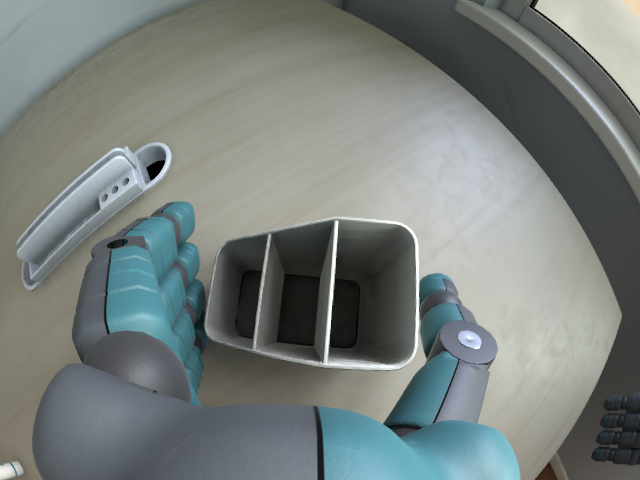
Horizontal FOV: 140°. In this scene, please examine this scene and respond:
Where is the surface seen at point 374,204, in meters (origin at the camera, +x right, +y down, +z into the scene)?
(0.054, -0.035, 0.252)

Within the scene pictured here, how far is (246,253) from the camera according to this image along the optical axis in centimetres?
17.5

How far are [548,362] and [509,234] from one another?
0.165 meters

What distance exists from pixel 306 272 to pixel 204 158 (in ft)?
0.572

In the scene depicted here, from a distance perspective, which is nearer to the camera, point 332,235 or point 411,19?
point 332,235

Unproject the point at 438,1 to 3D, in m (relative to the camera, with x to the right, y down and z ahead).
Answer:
(0.262, -0.528, 0.363)

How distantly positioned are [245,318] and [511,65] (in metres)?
0.622

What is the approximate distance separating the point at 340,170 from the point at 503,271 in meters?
0.209

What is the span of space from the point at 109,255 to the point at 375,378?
0.676 ft

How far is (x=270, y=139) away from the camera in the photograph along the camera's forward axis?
274mm

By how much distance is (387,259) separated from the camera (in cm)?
14.4

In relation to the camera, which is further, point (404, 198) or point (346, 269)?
point (404, 198)

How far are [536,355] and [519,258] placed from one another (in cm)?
11.6

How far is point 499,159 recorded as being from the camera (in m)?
0.291

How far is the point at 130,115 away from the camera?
0.289 metres

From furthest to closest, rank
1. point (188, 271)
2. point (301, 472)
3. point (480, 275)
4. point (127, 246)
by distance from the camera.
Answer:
point (480, 275) → point (188, 271) → point (127, 246) → point (301, 472)

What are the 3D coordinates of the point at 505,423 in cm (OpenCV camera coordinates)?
(19.4, 19.2, 17.6)

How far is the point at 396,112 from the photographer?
30.2 centimetres

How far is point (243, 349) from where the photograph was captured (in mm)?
118

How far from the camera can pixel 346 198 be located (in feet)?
0.828

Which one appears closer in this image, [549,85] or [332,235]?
[332,235]

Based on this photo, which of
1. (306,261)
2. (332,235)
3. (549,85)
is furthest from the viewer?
(549,85)

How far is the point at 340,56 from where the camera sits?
1.134 feet
